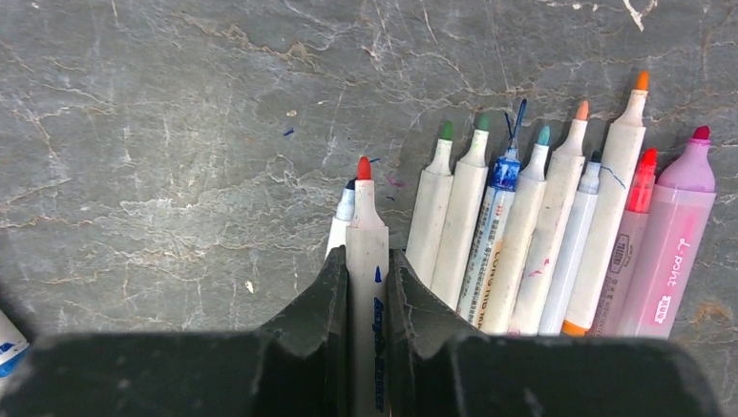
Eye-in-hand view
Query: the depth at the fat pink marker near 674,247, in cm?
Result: 16.5 cm
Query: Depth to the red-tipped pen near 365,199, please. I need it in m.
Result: 0.138 m
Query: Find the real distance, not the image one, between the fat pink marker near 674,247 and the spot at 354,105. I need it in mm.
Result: 141 mm
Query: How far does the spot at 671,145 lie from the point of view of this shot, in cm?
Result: 16.7 cm
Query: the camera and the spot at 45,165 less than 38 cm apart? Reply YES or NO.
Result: YES
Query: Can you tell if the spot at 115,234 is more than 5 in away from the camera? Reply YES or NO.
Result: YES
